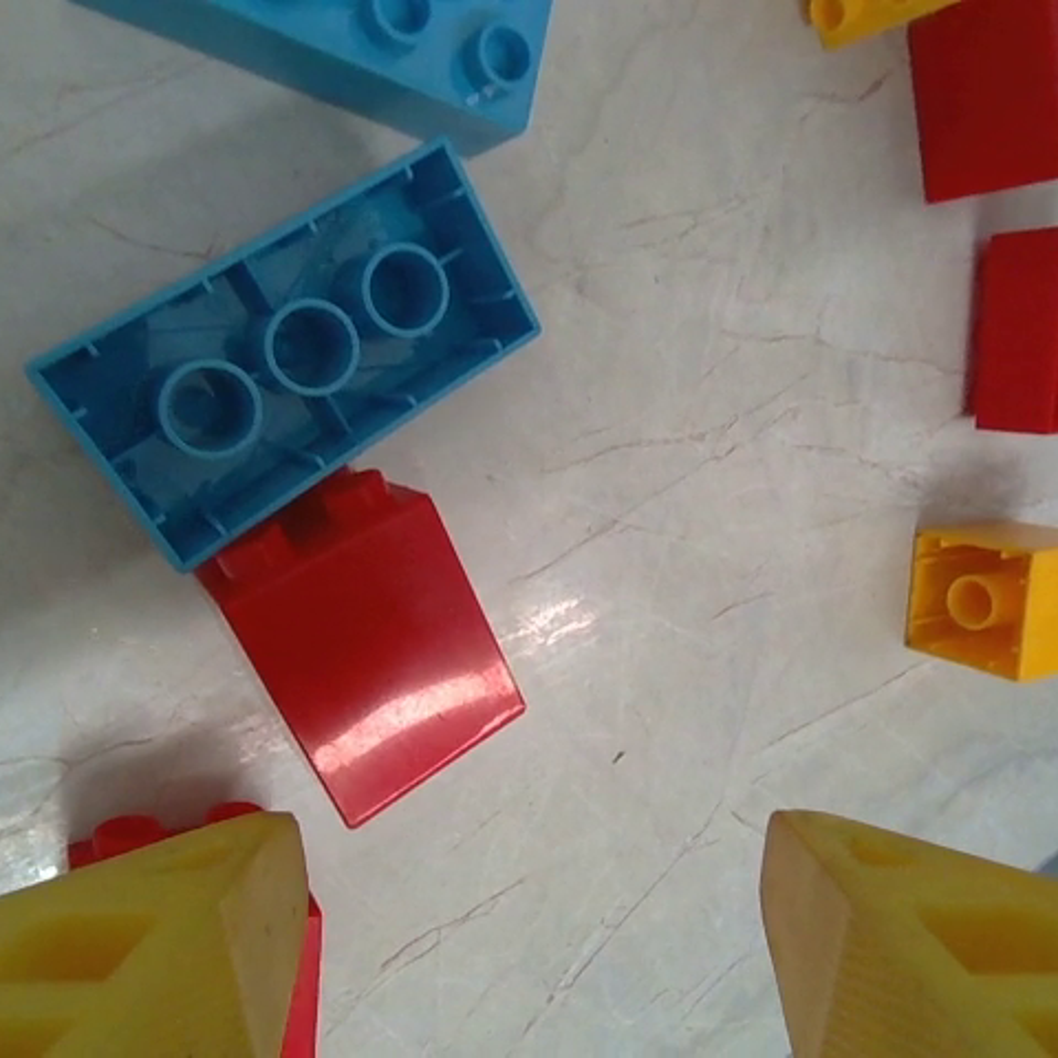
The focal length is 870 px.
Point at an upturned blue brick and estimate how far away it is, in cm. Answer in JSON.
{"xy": [285, 375], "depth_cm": 12.1}
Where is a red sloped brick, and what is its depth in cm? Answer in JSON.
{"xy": [364, 649], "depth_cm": 11.9}
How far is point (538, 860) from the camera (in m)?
0.179
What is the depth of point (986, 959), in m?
0.071
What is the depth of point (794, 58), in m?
0.178
